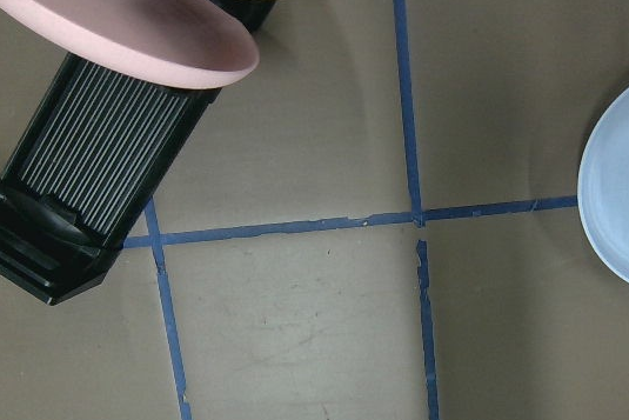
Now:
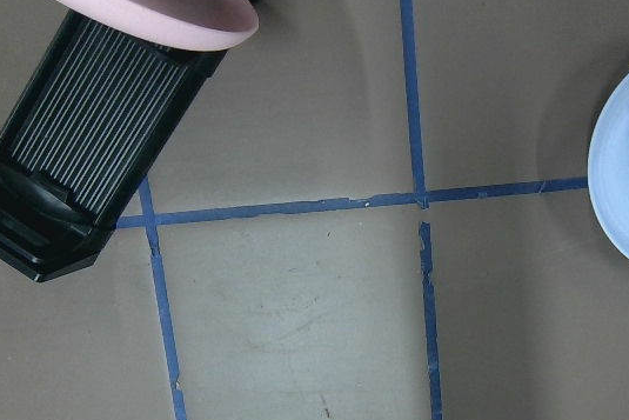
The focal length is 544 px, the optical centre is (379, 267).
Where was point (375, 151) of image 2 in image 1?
[373, 172]
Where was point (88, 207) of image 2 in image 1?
[96, 228]
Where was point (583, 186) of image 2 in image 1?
[573, 204]
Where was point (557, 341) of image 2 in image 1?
[550, 353]
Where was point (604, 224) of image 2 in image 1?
[593, 240]
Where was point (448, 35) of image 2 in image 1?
[443, 61]
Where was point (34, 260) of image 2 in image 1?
[46, 284]
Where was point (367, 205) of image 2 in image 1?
[365, 224]
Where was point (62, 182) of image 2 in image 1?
[71, 205]
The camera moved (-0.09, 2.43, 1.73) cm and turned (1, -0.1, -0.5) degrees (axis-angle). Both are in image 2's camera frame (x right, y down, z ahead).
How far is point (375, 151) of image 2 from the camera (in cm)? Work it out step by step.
Match in image 1: (373, 172)
Lens distortion: small
With the camera's turn undone = (373, 172) rotated by (-1, 0.1, 0.5) degrees = (375, 182)
Shift in y = 182 − 151 = 31 px
Pixels from centre = 182 − 267 = -85 px
Depth = (focal length × move down − pixels from centre × move ahead) / shift = (544 × 2.43 − (-85) × 1.73) / 31 = (1321.92 − (-147.05)) / 31 = 1468.97 / 31 = 47.4 cm
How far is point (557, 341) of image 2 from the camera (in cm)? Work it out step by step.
Match in image 1: (550, 353)
Lens distortion: small
With the camera's turn undone = (550, 353) rotated by (-1, 0.1, 0.5) degrees = (551, 364)
Shift in y = 364 − 341 = 23 px
Pixels from centre = 364 − 267 = 97 px
Depth = (focal length × move down − pixels from centre × move ahead) / shift = (544 × 2.43 − 97 × 1.73) / 23 = (1321.92 − 167.81) / 23 = 1154.11 / 23 = 50.2 cm
